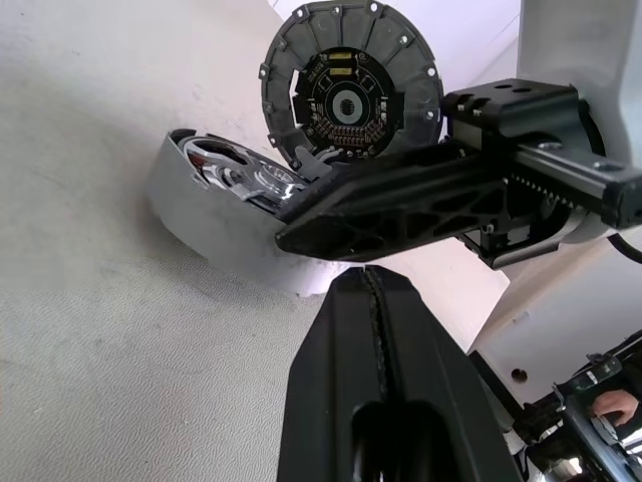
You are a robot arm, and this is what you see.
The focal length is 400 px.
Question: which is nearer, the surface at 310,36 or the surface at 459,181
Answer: surface at 459,181

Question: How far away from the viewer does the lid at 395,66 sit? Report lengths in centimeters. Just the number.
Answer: 14.5

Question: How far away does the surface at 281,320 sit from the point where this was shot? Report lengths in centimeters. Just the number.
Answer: 18.1

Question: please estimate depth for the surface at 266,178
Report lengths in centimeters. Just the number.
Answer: 16.0

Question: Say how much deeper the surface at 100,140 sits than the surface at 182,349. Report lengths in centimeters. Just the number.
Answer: 3.9

